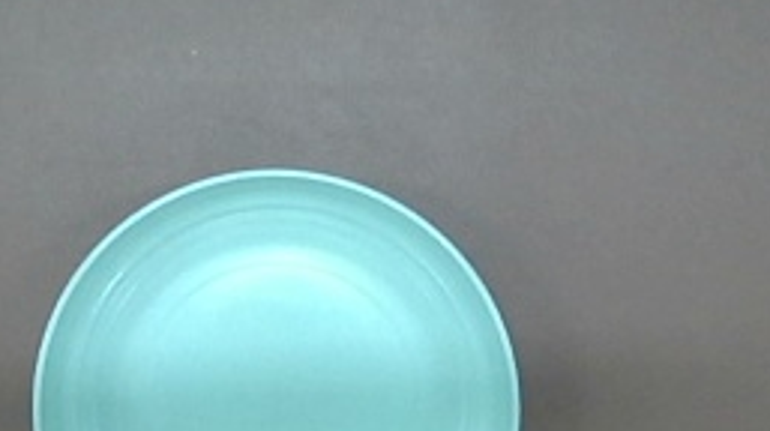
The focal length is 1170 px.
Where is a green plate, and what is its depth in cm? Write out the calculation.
Pixel: (280, 402)
Edges: (34, 410), (516, 410)
Span in the image = 516 - 34 = 482 px
Physical span ≈ 19.7 cm
Distance from the camera = focal length * physical span / span in the image = 1170 * 19.7 / 482 = 47.8 cm
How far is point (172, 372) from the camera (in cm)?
49.3
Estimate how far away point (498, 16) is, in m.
0.476
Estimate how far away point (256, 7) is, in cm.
47.6
